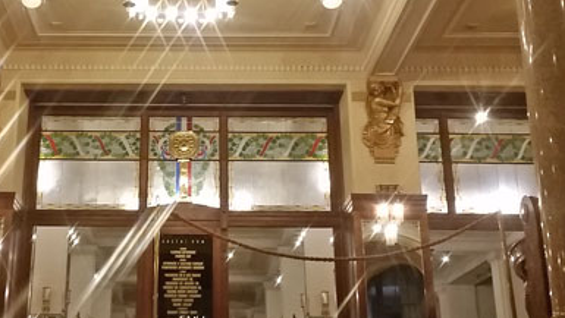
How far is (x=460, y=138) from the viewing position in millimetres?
13066

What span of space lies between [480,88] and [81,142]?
548cm

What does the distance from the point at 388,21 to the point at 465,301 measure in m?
9.16

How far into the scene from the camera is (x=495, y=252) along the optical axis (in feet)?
52.0

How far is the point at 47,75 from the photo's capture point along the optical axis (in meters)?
12.4

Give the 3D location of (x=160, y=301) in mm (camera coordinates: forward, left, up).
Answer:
(11844, 1559, -1814)

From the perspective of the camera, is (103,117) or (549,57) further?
(103,117)

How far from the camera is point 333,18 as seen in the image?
11.9 meters

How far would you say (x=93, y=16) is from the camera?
11.9m

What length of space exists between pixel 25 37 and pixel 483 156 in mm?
6474

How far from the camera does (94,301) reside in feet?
44.5

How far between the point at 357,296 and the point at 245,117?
292cm

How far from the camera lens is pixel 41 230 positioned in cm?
1267

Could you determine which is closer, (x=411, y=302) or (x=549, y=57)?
(x=549, y=57)

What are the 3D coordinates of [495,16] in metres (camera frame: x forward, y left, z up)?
(11.46, -2.58, 1.74)

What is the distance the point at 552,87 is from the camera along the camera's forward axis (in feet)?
20.3

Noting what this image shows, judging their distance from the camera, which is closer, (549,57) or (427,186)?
(549,57)

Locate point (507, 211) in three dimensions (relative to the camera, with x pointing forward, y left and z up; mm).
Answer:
(12868, -3005, -697)

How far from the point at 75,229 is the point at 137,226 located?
3.55 feet

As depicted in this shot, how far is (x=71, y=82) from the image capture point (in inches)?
489

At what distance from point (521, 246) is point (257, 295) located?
8.34 m
